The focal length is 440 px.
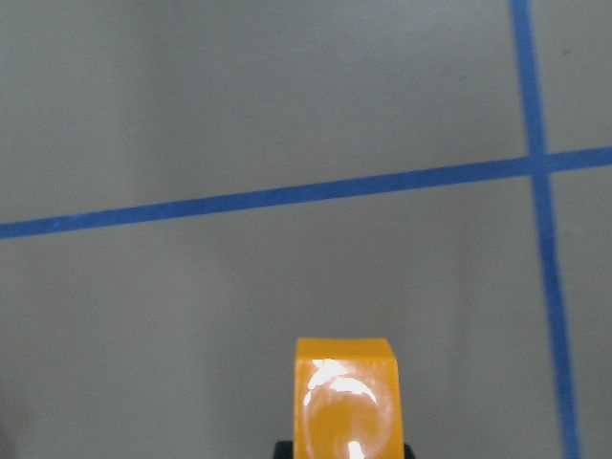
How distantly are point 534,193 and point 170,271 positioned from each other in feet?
0.704

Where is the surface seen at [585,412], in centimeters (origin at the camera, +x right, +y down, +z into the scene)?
(15.5, 10.3, 24.4)

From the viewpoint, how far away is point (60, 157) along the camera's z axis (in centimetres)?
27.9

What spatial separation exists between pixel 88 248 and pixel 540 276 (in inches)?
10.61

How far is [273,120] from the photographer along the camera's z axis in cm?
25.9

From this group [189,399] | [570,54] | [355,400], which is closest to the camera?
[355,400]

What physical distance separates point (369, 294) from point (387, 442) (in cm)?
13.4

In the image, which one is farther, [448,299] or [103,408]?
[103,408]

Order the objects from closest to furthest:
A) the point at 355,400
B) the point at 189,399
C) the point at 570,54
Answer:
the point at 355,400 → the point at 570,54 → the point at 189,399

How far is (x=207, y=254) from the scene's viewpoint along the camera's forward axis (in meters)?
0.268

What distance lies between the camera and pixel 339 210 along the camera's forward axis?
0.840 feet

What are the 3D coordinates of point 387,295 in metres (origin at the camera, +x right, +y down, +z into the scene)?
(0.046, 0.039, 0.255)

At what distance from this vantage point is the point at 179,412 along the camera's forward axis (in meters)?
0.275

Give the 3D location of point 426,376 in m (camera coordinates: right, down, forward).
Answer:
(0.069, 0.085, 0.254)

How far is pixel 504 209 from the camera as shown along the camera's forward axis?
0.244 metres

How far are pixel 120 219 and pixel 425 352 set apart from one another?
20.1 centimetres

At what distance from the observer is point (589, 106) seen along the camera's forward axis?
236 mm

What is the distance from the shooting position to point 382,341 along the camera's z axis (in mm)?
144

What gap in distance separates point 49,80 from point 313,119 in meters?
0.169

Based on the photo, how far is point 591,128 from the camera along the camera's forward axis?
0.776ft

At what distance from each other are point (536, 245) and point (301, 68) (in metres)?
0.165

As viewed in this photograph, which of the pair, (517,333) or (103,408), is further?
(103,408)

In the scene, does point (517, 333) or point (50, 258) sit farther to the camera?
point (50, 258)
